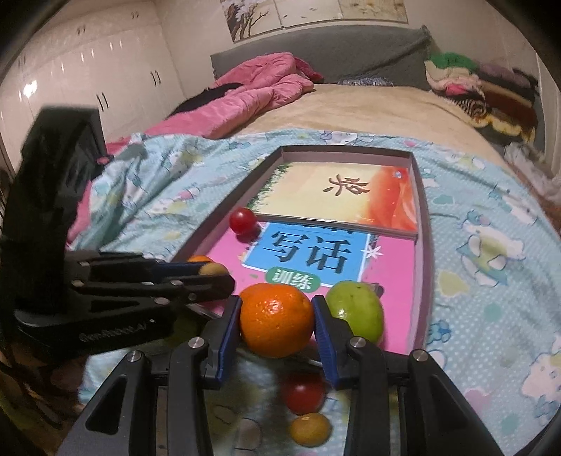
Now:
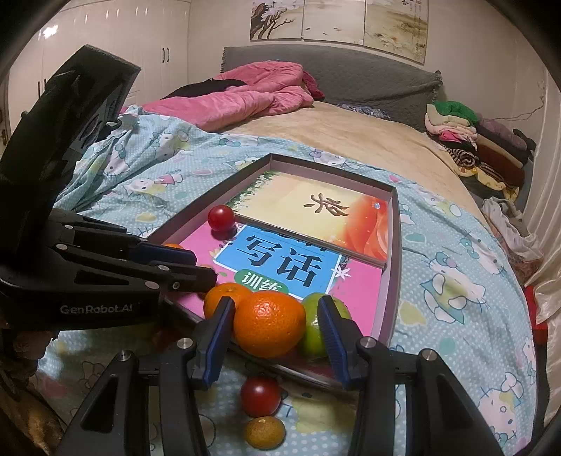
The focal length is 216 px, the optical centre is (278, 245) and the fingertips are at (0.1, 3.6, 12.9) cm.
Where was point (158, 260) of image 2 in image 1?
[172, 276]
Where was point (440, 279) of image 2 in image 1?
[476, 240]
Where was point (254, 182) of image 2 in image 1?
[270, 178]
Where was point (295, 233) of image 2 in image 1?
[319, 220]
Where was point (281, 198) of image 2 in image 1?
[299, 188]
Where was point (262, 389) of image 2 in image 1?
[303, 386]
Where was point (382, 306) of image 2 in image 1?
[419, 280]
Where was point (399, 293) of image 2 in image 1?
[433, 263]
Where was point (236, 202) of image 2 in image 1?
[255, 202]
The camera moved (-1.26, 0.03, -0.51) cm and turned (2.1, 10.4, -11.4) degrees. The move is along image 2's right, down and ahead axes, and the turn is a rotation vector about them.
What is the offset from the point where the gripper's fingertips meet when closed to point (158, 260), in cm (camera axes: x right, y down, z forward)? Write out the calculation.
In image 1: (172, 276)
Lens distortion: too large to triangulate
Depth ≈ 14.4 cm
Right of the camera ≈ -9.0 cm
Down from the camera ≈ 1.1 cm
Offset = (right, down, depth) - fingertips = (-9.0, 1.1, 14.4) - (0.1, 3.6, 12.9) = (-9.1, -2.5, 1.5) cm
Between the fingers? no
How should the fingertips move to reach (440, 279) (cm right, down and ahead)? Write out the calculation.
In image 1: (476, 240)
Lens distortion: too large to triangulate
Depth ≈ 18.7 cm
Right of the camera ≈ 18.0 cm
Down from the camera ≈ 3.7 cm
Offset = (right, down, depth) - fingertips = (18.0, 3.7, 18.7) - (0.1, 3.6, 12.9) = (17.9, 0.1, 5.8) cm
Between the fingers? no
